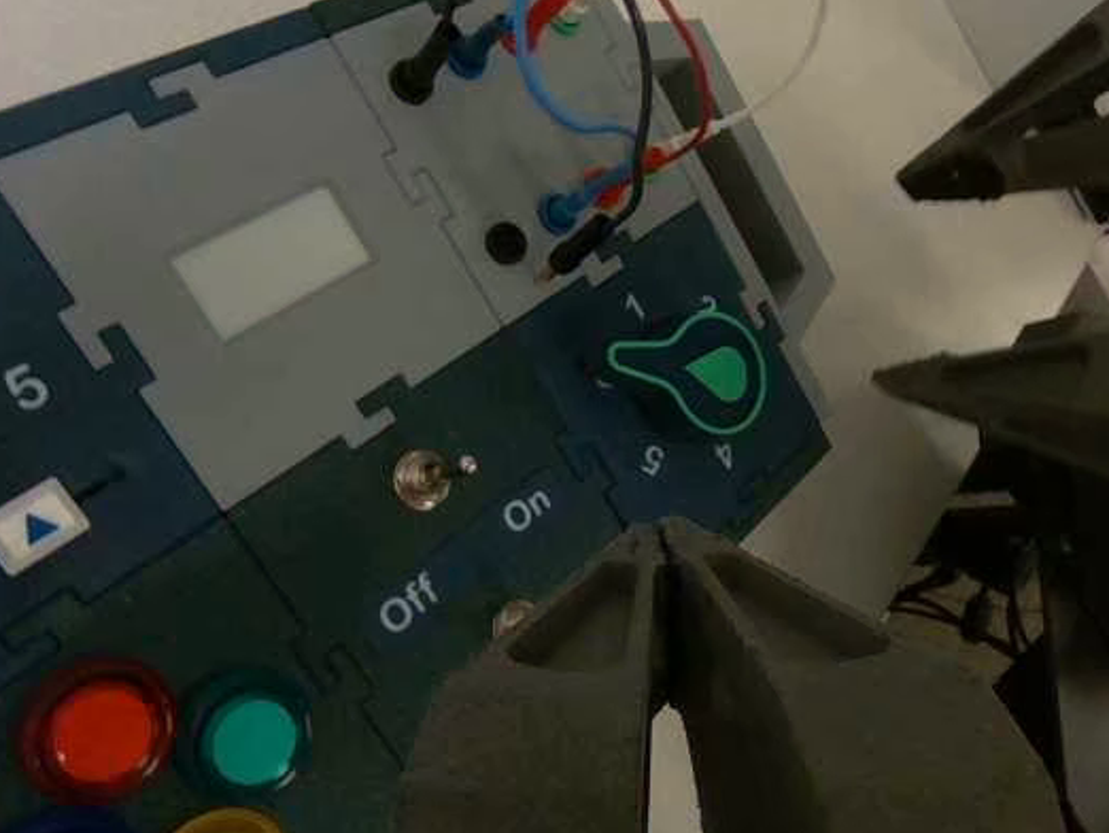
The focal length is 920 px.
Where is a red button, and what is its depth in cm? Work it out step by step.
Pixel: (96, 727)
Edge pixels: (96, 661), (96, 800)
Apparent size = 800 - 661 = 139 px
Real size ≈ 3.0 cm
Distance from the camera = focal length * real size / apparent size = 920 * 3.0 / 139 = 19.9 cm
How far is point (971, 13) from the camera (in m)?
0.61
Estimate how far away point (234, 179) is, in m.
0.25
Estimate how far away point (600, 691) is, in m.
0.08
